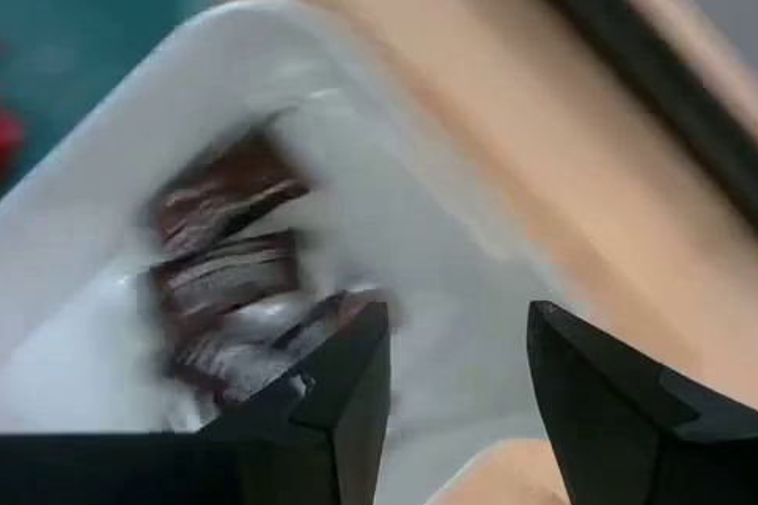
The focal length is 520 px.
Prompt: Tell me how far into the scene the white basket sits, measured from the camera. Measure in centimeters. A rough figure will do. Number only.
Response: 18

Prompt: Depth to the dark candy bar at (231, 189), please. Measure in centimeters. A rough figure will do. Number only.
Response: 17

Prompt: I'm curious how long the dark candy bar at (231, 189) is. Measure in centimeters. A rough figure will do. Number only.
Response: 5

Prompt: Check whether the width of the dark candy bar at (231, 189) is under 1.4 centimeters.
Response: no

